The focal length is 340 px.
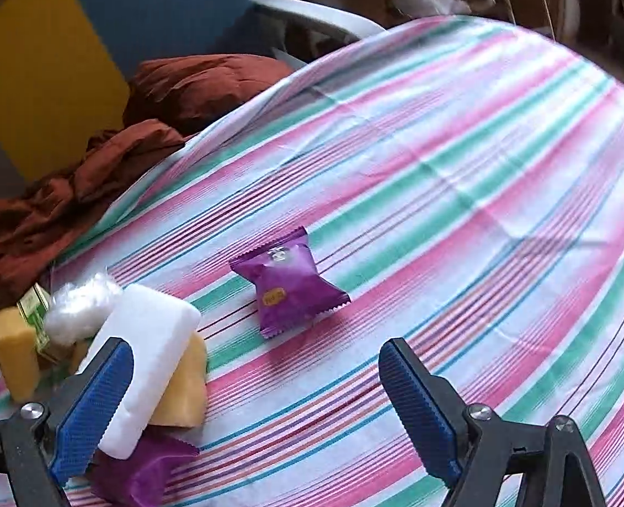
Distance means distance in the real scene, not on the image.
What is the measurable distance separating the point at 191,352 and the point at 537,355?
0.689 ft

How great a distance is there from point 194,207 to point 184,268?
0.06 m

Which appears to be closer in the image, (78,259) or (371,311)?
(371,311)

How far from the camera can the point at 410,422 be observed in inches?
3.58

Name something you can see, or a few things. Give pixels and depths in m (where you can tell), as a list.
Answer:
- clear plastic wad (80, 303)
- purple packet (291, 286): 0.201 m
- brown cloth (69, 201): 0.285 m
- white block (147, 349): 0.158 m

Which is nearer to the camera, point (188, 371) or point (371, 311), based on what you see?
point (188, 371)

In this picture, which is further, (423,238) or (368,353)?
(423,238)

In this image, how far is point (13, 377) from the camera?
0.17 m

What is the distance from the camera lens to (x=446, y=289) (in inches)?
8.21

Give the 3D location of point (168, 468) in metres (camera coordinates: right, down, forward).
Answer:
(-0.078, 0.128, 0.157)

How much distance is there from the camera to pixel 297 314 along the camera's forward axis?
0.20 meters

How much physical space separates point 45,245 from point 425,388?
351 millimetres

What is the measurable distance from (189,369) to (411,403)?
0.13 meters

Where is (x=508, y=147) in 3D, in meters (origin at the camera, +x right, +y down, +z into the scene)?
(0.184, -0.093, 0.263)

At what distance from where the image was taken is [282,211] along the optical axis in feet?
0.89

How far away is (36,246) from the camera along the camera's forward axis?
259mm

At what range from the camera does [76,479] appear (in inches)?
6.32

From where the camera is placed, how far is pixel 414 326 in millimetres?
200
